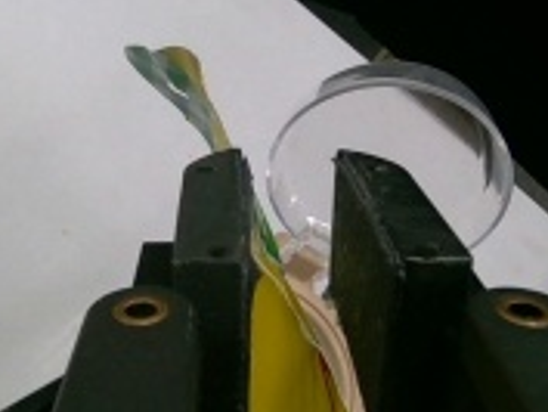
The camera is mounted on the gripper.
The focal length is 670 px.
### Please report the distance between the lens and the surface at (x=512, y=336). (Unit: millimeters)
72 mm

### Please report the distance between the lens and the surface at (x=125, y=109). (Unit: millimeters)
378 mm

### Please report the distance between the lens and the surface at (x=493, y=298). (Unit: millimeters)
79 mm

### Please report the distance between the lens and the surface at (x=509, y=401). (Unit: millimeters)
65 mm

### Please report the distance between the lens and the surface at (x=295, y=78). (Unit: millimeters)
458 mm

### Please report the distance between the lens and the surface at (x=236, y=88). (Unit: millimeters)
428 mm

